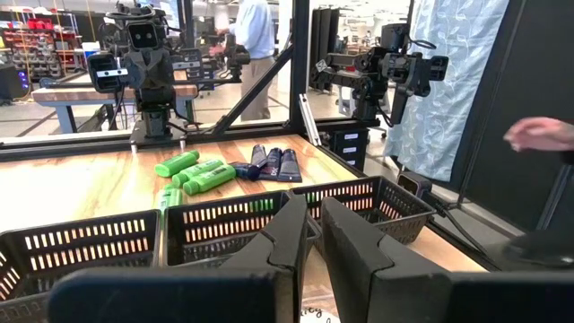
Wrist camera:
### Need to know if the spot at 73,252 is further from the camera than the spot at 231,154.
no

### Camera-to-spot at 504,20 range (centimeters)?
~175.5 cm

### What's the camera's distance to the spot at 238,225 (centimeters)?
~43.5 cm

